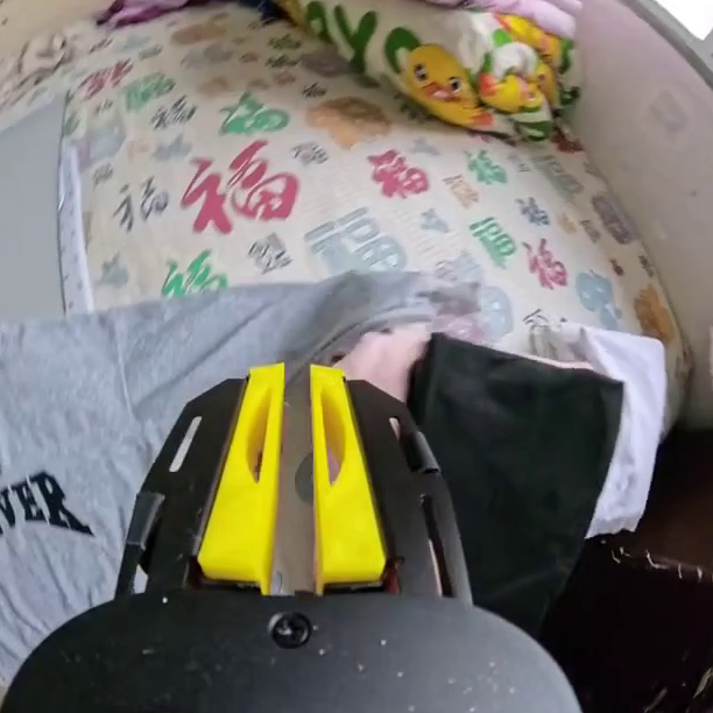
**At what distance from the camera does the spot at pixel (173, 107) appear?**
Roughly 0.723 meters

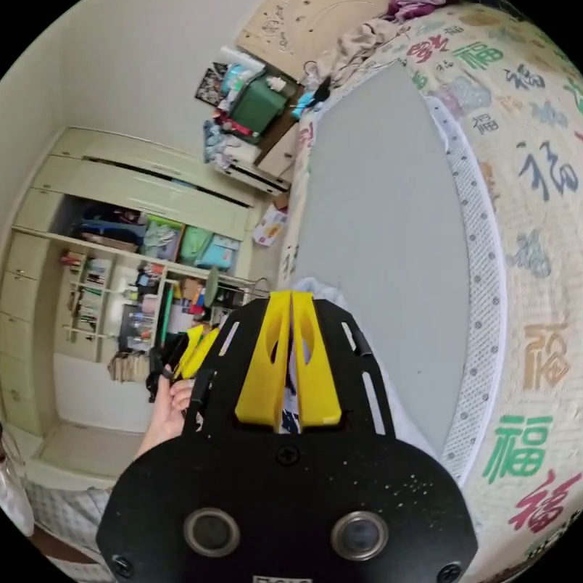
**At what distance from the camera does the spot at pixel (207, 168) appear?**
Roughly 2.432 meters

